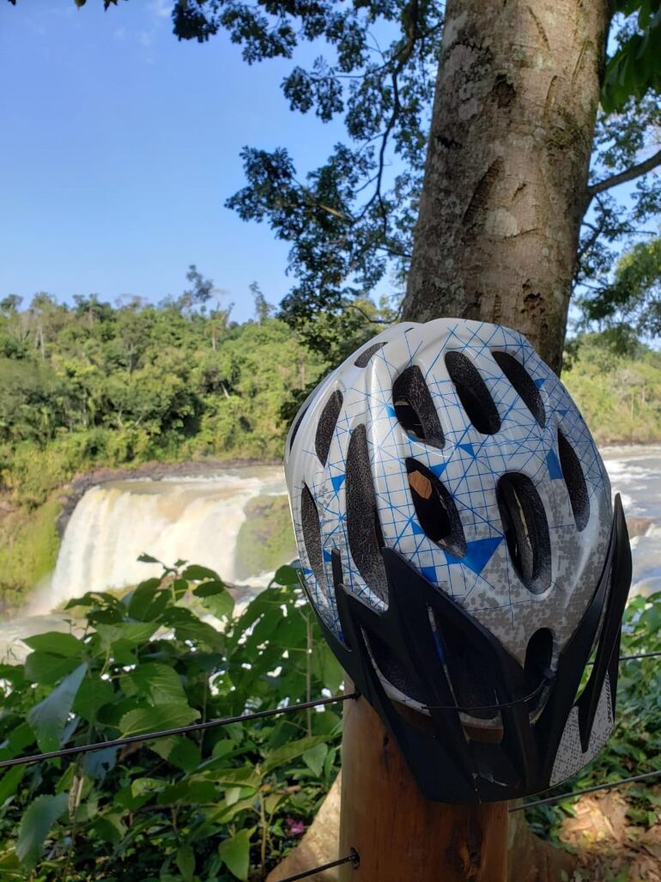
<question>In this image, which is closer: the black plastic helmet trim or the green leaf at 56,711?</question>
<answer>black plastic helmet trim</answer>
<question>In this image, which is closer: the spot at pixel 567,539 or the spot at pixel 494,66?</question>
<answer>spot at pixel 567,539</answer>
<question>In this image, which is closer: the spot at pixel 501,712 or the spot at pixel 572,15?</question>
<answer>spot at pixel 501,712</answer>
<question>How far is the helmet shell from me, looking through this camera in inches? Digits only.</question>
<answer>19.8</answer>
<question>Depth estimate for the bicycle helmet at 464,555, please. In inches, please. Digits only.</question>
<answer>19.6</answer>
